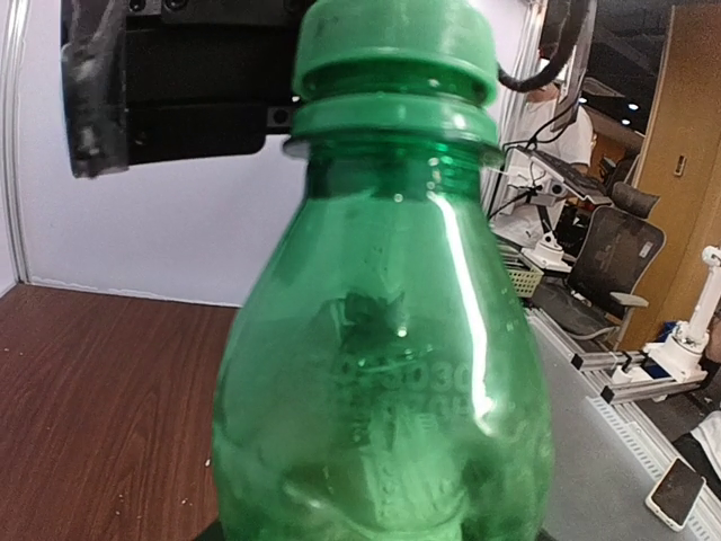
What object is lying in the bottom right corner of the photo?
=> It is a white smartphone with a dark screen.
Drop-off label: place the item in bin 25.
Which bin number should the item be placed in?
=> Bin 25
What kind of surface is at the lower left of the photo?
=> A brown wood-grain surface
Estimate the true distance between the spot at (317, 117) and the bottle @ (383, 373). In cm, please.
=> 4.3
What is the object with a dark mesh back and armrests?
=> An office chair
